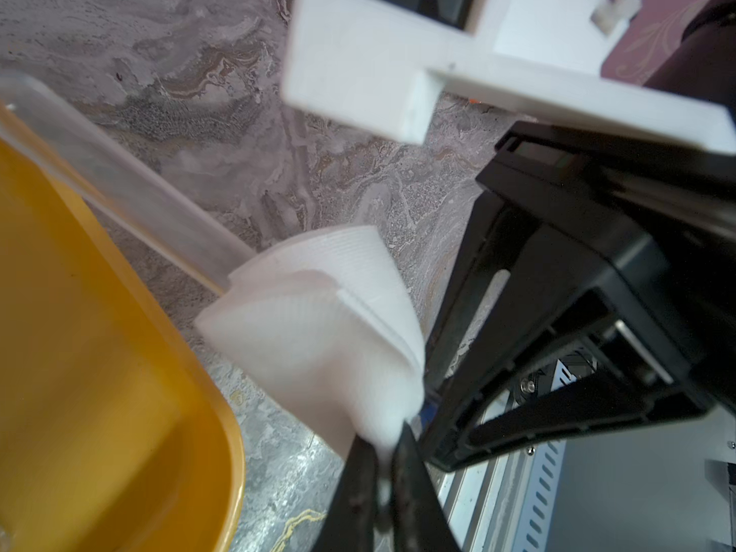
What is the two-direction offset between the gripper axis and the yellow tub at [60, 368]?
Left 15.7 cm, then down 3.6 cm.
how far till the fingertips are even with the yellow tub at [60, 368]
6.0 cm.
